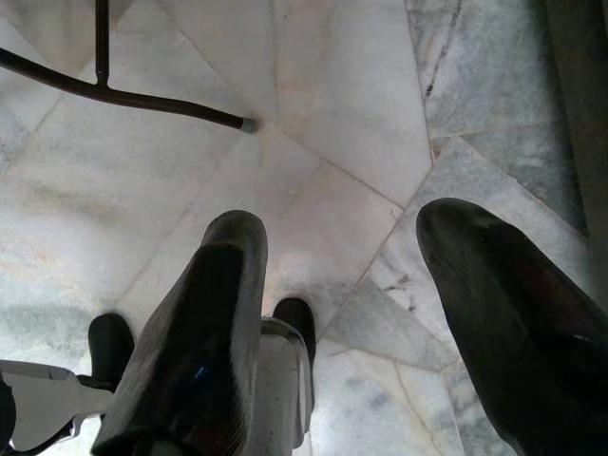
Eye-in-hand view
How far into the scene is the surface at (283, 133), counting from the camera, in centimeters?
roughly 68.1 centimeters
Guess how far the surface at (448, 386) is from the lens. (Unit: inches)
roughly 24.6 inches
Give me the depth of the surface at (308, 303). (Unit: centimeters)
roughly 64.7 centimeters
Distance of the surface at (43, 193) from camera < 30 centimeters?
nope
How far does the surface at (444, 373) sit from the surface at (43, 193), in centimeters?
roughly 77.0 centimeters
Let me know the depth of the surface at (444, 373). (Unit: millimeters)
roughly 625 millimeters
